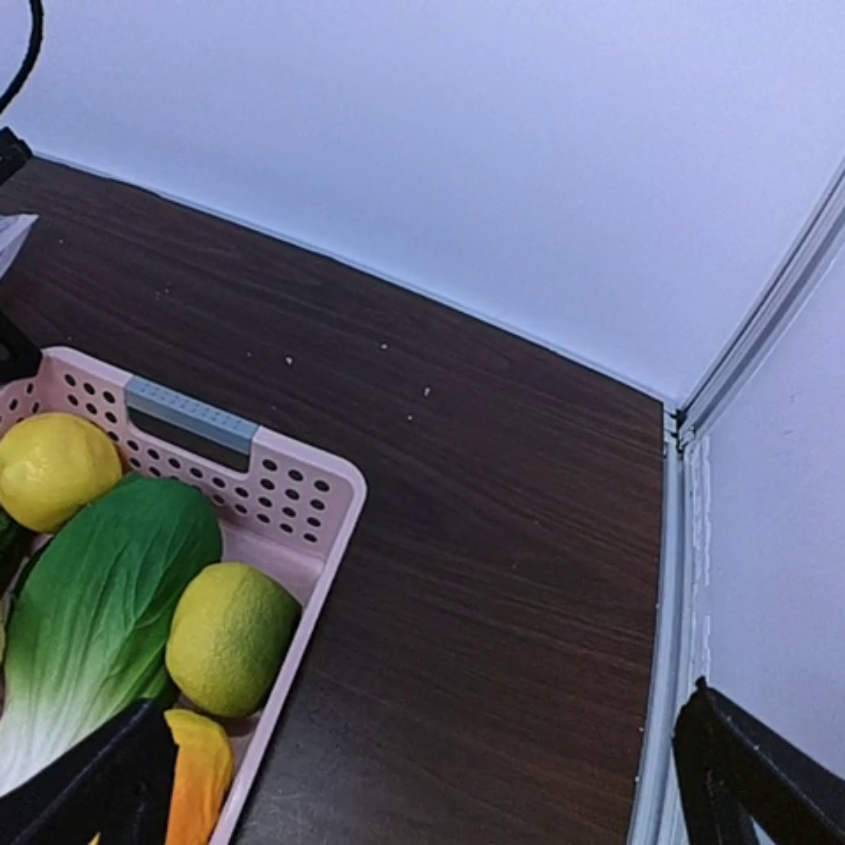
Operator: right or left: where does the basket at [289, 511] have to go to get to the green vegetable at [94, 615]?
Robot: Left
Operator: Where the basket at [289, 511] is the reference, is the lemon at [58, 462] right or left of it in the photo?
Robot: Left
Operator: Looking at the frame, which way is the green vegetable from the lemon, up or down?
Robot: Down
